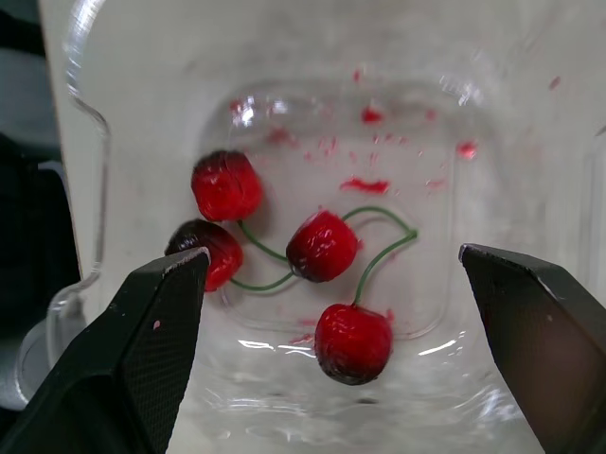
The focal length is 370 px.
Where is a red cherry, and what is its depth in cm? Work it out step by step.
Position in the image: (354, 338)
Edges: (315, 332), (387, 358)
Size in the image = sqrt((387 - 315)^2 + (358 - 332)^2) = 77 px
Physical size: about 2.9 cm
Distance = focal length * physical size / size in the image = 370 * 2.9 / 77 = 13.9 cm
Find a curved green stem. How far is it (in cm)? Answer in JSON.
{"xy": [413, 234], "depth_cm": 15.2}
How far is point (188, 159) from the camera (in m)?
0.163
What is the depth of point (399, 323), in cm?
15.3
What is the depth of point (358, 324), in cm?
14.1
